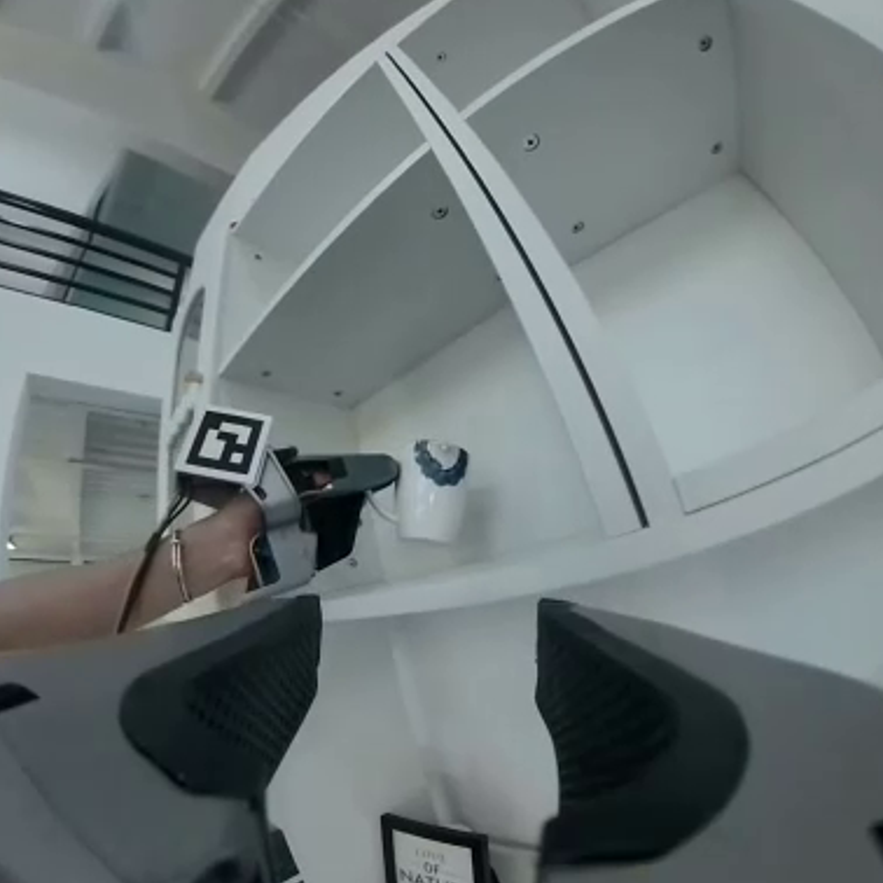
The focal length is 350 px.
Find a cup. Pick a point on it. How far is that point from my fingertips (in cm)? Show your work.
Where the fingertips would meet: pixel (408, 582), depth ≈ 10.7 cm
Cup: pixel (433, 494), depth ≈ 32.3 cm
Forward = object depth - fingertip depth = 32.3 - 10.7 = 21.6 cm
Right of the fingertips ≈ 1.0 cm
Down from the fingertips ≈ 1.9 cm
Total distance = √(forward² + right² + down²) = √(21.6² + 1.0² + 1.9²) = 21.7 cm
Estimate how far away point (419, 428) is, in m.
0.521
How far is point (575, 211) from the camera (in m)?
0.328
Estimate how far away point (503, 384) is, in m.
0.445
